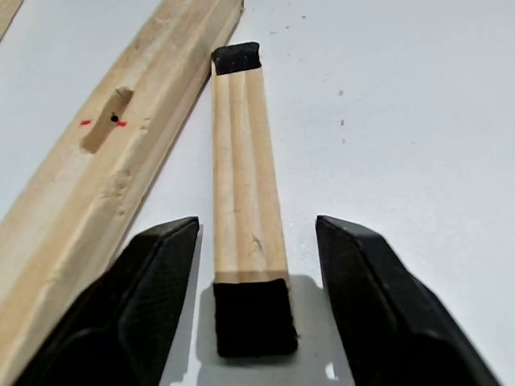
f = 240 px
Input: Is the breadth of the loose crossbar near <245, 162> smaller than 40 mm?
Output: yes
